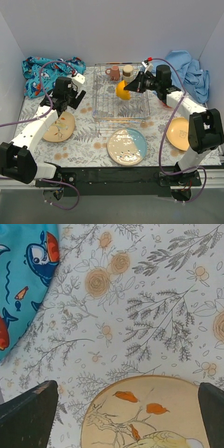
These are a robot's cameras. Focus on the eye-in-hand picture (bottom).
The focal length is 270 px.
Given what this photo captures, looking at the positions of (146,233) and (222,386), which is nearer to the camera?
(222,386)

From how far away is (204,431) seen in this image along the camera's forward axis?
0.28 m

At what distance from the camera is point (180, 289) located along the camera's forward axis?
0.31 meters

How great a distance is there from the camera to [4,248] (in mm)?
387

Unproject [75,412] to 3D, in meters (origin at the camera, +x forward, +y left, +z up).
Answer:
(0.385, 0.053, -0.111)

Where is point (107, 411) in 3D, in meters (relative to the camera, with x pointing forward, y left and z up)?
(0.339, 0.005, -0.097)

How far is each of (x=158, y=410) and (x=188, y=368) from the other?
0.06 meters

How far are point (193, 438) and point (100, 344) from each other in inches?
6.57

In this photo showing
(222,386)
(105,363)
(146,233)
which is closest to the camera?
(222,386)

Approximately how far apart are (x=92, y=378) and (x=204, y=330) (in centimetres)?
16.4

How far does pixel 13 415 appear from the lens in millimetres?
96

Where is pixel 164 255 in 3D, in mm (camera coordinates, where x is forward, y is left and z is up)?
(322, -63, 95)

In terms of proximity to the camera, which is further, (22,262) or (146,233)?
(22,262)

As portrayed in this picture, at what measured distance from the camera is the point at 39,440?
121mm

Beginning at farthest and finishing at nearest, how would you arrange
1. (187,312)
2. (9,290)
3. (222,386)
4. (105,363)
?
(9,290)
(105,363)
(187,312)
(222,386)

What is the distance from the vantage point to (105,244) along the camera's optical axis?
362 mm

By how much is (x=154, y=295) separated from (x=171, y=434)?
16.8cm

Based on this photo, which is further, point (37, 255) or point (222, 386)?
point (37, 255)

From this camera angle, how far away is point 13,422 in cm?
9.6

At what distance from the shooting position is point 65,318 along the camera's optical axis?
0.39m

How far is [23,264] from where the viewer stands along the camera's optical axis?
1.297ft

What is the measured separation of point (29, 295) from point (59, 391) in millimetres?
145

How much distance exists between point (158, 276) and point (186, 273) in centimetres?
3.3
